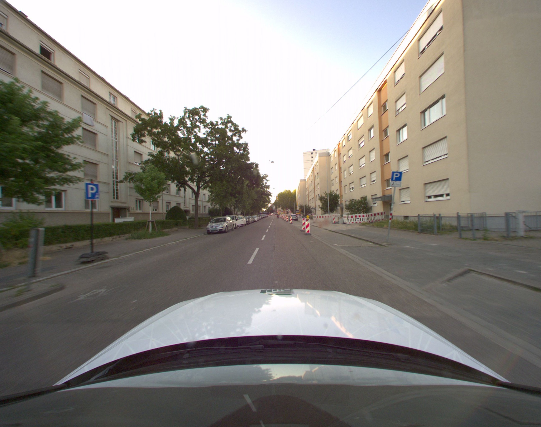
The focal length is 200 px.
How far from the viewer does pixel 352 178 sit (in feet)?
108

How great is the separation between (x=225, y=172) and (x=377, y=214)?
16714mm

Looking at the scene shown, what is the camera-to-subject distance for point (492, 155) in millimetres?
11696

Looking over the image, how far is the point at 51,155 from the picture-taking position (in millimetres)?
8122

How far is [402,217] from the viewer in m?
19.0

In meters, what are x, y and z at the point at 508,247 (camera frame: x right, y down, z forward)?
(8.10, 1.20, 7.00)

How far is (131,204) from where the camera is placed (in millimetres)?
24897

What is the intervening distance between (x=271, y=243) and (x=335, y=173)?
122 ft

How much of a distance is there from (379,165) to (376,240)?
16399 mm

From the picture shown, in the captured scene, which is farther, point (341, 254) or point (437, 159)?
point (437, 159)

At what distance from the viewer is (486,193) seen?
11.7 m

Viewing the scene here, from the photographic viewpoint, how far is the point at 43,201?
25.7 ft

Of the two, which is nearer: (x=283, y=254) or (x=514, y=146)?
(x=283, y=254)

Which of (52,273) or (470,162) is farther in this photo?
(470,162)

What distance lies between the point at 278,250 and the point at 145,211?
25770 mm

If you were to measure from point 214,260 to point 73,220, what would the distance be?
18.9 m

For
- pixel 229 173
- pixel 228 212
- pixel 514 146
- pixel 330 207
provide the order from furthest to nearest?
1. pixel 228 212
2. pixel 330 207
3. pixel 229 173
4. pixel 514 146

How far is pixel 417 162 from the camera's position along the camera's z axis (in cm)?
1633

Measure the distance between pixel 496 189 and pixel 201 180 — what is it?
22003 mm

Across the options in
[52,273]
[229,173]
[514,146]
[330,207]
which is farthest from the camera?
[330,207]

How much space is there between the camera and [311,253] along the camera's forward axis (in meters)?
7.95

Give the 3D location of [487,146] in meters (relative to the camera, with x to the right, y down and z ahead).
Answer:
(12.35, -3.77, 11.73)

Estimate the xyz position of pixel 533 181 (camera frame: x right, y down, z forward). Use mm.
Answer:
(14790, -1717, 11540)
